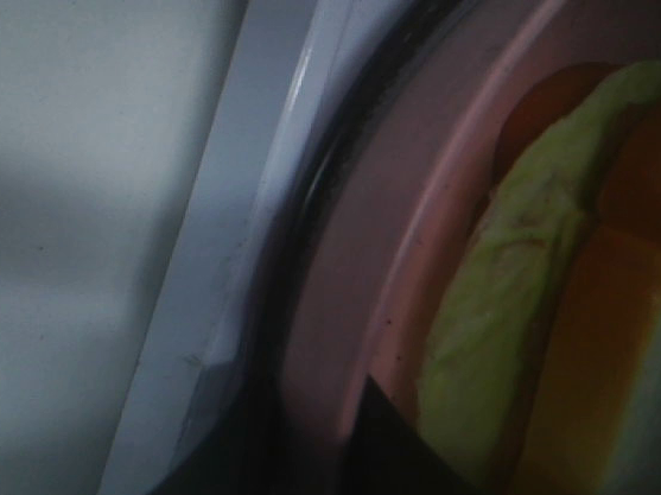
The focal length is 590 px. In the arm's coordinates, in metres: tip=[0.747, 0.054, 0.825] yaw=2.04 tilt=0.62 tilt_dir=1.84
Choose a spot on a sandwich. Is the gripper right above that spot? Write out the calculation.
Sandwich: at (508, 322)
Spot straight below the gripper: (164, 281)
Offset right in the picture ≈ 0.053 m
Offset up in the picture ≈ 0.007 m (as if seen from straight overhead; perspective puts the point's pixel below the landing spot)
Picture right, in the arm's axes = (cos(yaw), sin(yaw)) = (cos(2.04), sin(2.04)) = (-0.452, 0.892)
Picture up, in the arm's axes = (-sin(yaw), cos(yaw)) = (-0.892, -0.452)
Move = offset right × picture right + offset up × picture up = 0.053 × (-0.452, 0.892) + 0.007 × (-0.892, -0.452) = (-0.030, 0.044) m
Target = tip + move = (0.747, 0.054) + (-0.030, 0.044) = (0.717, 0.098) m
Length of the move = √((-0.030)² + 0.044²) = 0.053 m
Lined up (within 0.02 m)? 0.053 ≥ 0.02, so no
